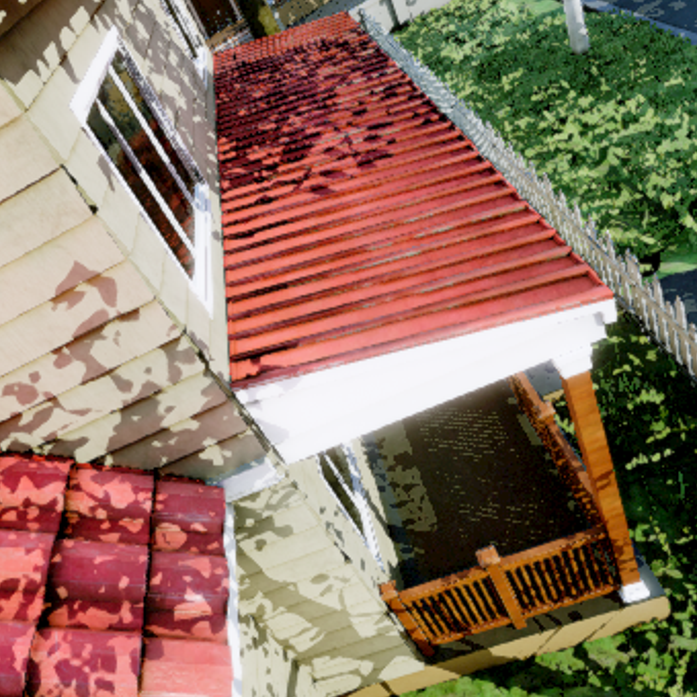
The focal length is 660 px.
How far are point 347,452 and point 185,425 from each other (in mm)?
3233

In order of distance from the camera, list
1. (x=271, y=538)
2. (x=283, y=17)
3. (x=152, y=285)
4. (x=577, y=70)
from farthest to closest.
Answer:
(x=283, y=17)
(x=577, y=70)
(x=271, y=538)
(x=152, y=285)

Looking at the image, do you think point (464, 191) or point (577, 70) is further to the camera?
point (577, 70)

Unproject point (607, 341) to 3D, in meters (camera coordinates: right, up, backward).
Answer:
(2.92, 0.06, -8.20)

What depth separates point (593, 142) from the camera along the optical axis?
1180 cm

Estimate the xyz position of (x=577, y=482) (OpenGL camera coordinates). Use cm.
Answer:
(186, -115, -585)

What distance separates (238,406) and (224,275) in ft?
4.30

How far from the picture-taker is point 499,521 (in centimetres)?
649

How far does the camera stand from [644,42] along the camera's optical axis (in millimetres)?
13522

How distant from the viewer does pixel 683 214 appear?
30.4ft

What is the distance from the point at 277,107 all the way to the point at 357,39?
81.1 inches

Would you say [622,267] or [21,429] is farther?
[622,267]

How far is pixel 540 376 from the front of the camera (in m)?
7.93

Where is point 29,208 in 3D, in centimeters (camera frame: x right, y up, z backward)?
(-142, 62, -275)

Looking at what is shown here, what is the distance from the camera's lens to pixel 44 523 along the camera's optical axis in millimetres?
3213

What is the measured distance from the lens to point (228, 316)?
4.16 m

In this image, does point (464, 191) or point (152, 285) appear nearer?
point (152, 285)

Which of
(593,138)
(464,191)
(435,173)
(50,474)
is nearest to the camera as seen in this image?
(50,474)

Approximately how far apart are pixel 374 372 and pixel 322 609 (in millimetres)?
2241

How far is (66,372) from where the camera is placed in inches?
129

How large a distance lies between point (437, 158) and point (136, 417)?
10.6 ft

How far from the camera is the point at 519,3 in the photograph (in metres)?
18.1

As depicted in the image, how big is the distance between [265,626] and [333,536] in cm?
113
